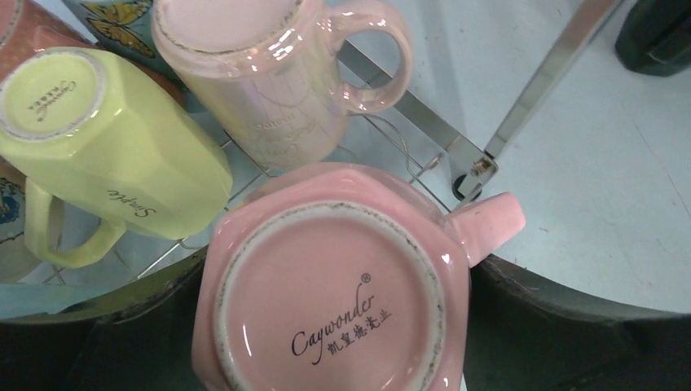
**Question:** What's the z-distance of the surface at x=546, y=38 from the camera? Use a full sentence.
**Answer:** The surface at x=546, y=38 is at a depth of 34.8 centimetres.

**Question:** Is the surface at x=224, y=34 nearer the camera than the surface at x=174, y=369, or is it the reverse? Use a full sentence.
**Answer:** Checking the surface at x=224, y=34 against the surface at x=174, y=369, the one with less depth is the surface at x=174, y=369.

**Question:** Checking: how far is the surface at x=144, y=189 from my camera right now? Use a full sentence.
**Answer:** Measured from the camera, the surface at x=144, y=189 is 17.8 centimetres away.

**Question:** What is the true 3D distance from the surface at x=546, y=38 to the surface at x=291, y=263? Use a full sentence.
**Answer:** The 3D distance between the surface at x=546, y=38 and the surface at x=291, y=263 comes to 38.8 centimetres.

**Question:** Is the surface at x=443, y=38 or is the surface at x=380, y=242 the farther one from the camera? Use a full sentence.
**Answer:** From the camera's viewpoint, the farther of the surface at x=443, y=38 and the surface at x=380, y=242 is the surface at x=443, y=38.

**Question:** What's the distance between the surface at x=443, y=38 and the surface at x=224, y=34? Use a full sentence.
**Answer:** The real-world distance between the surface at x=443, y=38 and the surface at x=224, y=34 is approximately 26.6 centimetres.

